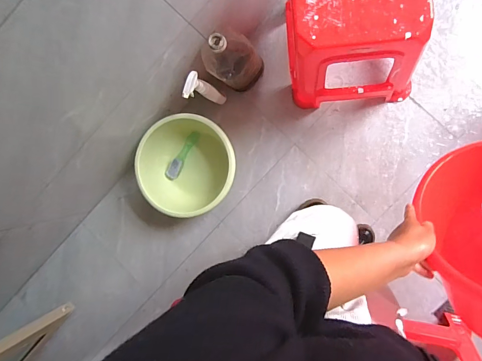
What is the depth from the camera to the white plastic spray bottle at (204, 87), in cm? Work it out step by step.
Edges: (182, 90), (226, 98)
Real size across the line of sight ~ 14.7 cm
Size in pixels = sqrt((226 - 182)**2 + (98 - 90)**2) = 45 px
Focal length ~ 340 px
Depth = focal length * real size / size in pixels = 340 * 14.7 / 45 = 111.1 cm
